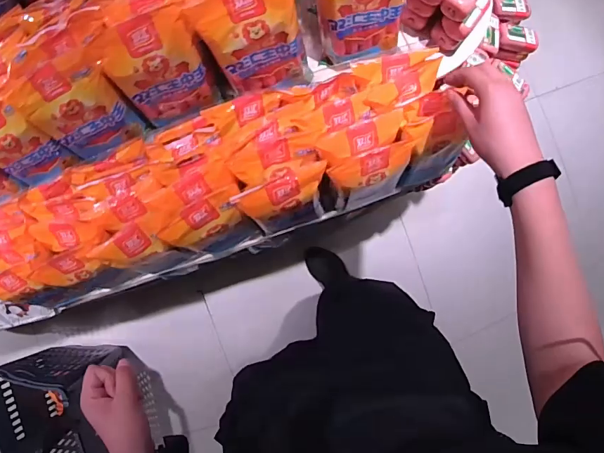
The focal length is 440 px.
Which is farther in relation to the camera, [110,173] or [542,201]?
[110,173]

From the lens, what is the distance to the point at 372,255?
67.38 inches

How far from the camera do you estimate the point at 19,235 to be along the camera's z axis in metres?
0.592

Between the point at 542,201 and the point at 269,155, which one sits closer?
the point at 542,201

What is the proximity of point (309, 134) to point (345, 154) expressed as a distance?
0.058 meters

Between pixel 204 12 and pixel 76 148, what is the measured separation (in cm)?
30.4

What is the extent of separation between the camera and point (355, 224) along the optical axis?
5.281 feet

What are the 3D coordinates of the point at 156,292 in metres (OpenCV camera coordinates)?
(-0.581, 0.272, 1.673)

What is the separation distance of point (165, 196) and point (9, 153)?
0.246m

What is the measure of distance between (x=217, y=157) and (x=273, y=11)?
8.65 inches

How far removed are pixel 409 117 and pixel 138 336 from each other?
141.5 cm

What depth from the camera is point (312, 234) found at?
153.6 cm

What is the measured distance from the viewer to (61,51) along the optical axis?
45.2cm

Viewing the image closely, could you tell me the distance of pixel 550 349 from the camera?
407 mm

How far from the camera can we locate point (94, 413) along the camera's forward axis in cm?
45.2

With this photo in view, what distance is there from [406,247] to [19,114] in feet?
4.960

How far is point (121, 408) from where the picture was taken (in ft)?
1.499

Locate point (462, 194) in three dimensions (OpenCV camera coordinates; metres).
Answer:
(0.679, -0.124, 1.747)

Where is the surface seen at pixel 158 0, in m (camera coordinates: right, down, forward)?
(-0.173, -0.273, 0.454)

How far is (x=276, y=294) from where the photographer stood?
1.639 m
